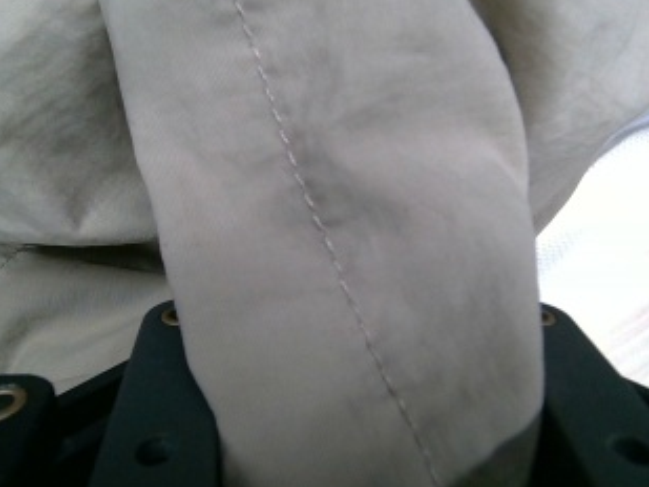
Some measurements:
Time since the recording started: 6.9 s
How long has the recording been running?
6.9 seconds
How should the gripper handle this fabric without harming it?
Grip a fold gently but firmly and lift slowly so the cloth doesn't snag or strain at the seam.
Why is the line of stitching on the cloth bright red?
The stitching isn't red; it's a pale, whitish thread.
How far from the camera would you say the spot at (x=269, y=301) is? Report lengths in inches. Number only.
2.4
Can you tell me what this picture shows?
A close-up of beige-grey fabric with a stitched seam, bunched up between the black fingers of a gripper, with a bright white area at the right.
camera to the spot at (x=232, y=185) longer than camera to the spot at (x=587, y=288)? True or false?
False.
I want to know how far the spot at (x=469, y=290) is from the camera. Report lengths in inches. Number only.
2.5
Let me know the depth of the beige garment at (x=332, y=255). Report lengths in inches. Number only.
2.5
